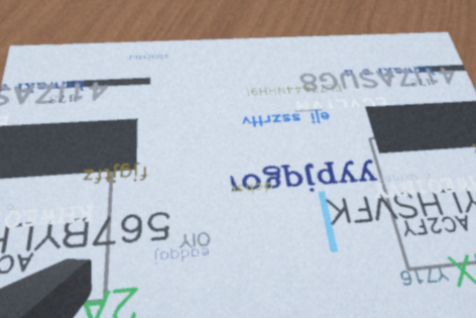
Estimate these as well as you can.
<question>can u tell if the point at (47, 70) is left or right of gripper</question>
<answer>Left.</answer>
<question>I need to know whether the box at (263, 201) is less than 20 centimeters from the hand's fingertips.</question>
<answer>Yes.</answer>
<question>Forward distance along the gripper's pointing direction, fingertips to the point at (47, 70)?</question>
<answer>9.4 centimeters.</answer>
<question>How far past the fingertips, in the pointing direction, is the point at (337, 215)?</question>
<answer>6.0 centimeters.</answer>
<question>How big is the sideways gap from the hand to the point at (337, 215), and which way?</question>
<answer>Right: 1.2 centimeters.</answer>
